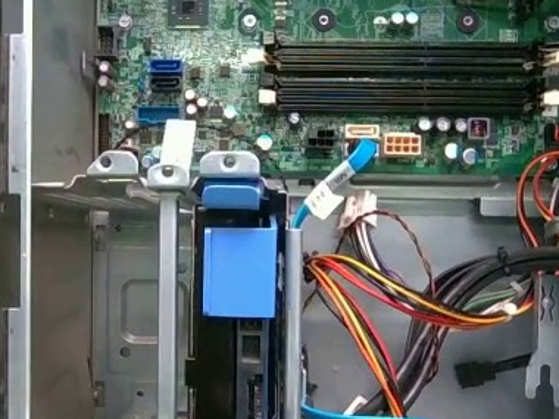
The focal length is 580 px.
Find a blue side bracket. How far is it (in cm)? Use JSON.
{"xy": [241, 255], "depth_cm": 16.9}
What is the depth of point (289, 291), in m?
0.179
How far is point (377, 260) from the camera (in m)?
0.289
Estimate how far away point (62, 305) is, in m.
0.267
